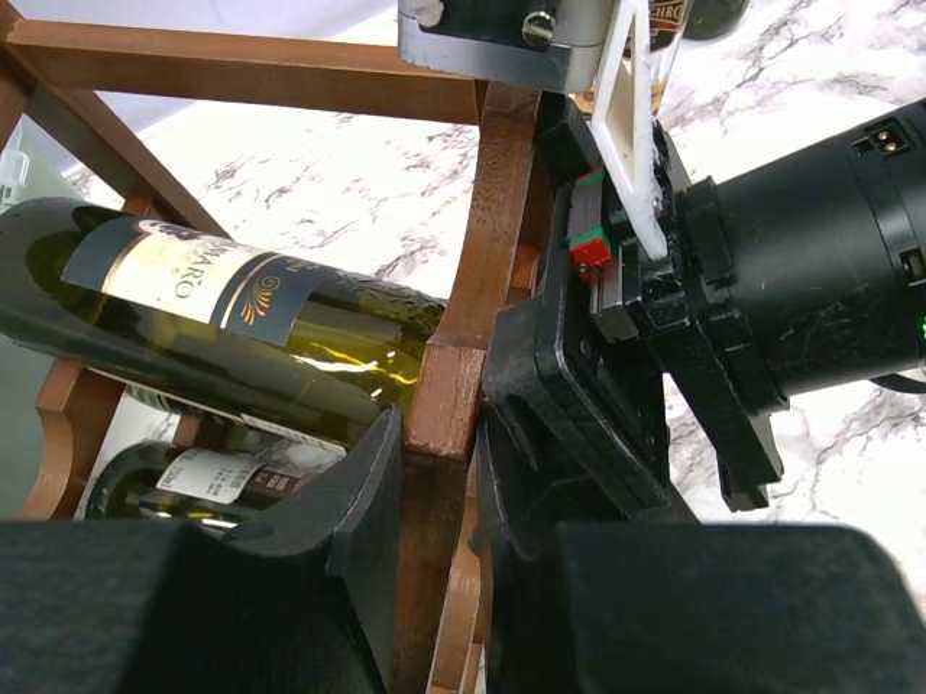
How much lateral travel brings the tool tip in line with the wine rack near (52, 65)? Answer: 0.151 m to the left
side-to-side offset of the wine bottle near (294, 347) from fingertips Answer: 0.054 m to the left
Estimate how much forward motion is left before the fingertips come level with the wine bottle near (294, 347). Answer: around 0.048 m
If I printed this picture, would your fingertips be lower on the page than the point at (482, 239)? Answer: yes
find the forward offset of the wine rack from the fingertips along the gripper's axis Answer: around 0.140 m
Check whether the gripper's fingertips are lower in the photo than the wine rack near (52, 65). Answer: yes
